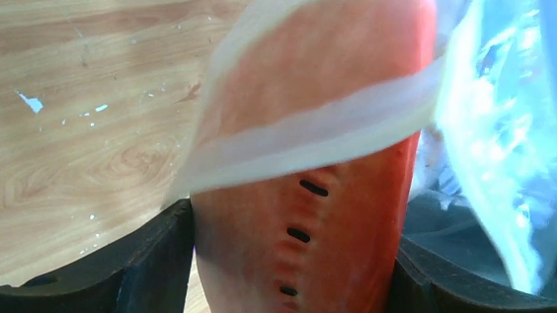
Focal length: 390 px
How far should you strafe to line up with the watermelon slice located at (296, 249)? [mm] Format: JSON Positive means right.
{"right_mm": 6}
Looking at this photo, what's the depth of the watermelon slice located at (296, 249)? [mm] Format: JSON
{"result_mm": 100}
